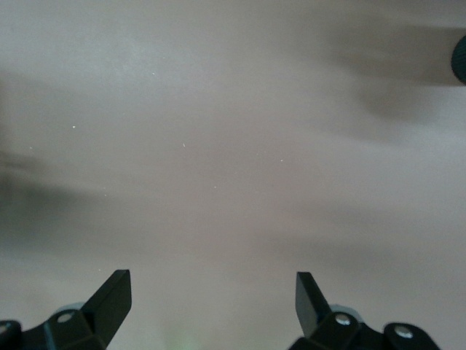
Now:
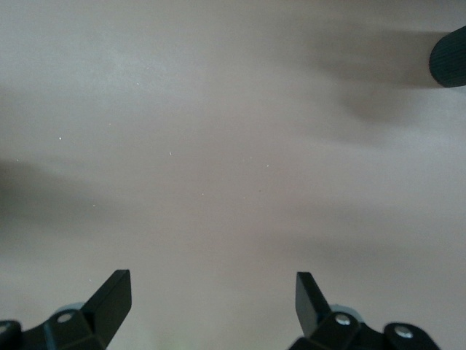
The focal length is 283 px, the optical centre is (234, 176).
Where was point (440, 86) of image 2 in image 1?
[462, 84]
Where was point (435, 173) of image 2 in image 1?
[452, 173]
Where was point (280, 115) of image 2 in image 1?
[296, 109]
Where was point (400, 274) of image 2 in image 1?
[411, 274]
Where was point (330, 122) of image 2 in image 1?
[347, 118]
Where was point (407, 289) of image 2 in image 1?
[417, 289]
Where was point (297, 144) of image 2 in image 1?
[312, 139]
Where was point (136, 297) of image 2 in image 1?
[145, 288]
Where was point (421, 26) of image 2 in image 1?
[446, 21]
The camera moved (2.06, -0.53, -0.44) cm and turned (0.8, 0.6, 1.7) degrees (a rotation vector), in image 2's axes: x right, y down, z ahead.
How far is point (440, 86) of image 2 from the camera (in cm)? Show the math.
Match in image 1: (462, 84)
Lens distortion: small
With the camera's turn undone = (462, 84) rotated by (-0.8, -0.6, -1.7) degrees = (453, 83)
Parallax in x = 453 - 440 = 13 px
Pixels from centre = 453 - 234 = 219 px
Depth = (focal length * move right - pixels from centre * move ahead) / parallax = (283 * 2.06 - 219 * (-0.44)) / 13 = (582.98 - (-96.36)) / 13 = 679.34 / 13 = 52.3 cm
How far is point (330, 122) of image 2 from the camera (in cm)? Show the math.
Match in image 1: (347, 118)
Lens distortion: small
With the camera's turn undone = (347, 118) rotated by (-0.8, -0.6, -1.7) degrees = (342, 119)
Parallax in x = 342 - 330 = 12 px
Pixels from centre = 342 - 234 = 108 px
Depth = (focal length * move right - pixels from centre * move ahead) / parallax = (283 * 2.06 - 108 * (-0.44)) / 12 = (582.98 - (-47.52)) / 12 = 630.5 / 12 = 52.5 cm
